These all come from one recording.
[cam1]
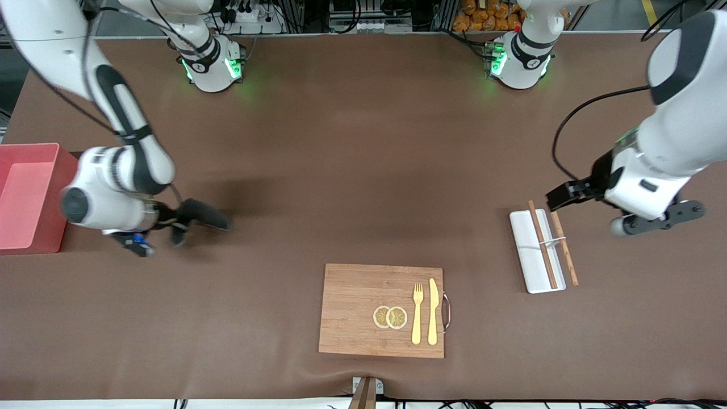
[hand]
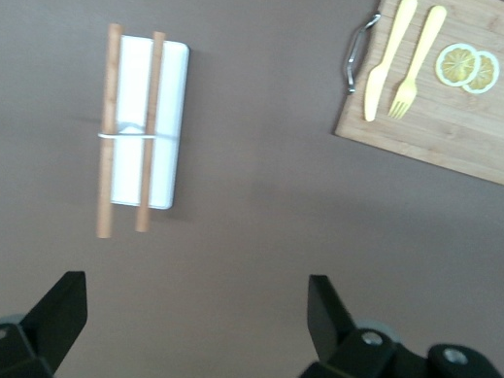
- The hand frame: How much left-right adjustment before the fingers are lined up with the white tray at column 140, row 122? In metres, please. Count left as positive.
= +0.095
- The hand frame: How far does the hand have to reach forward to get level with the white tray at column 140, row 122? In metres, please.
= 0.329
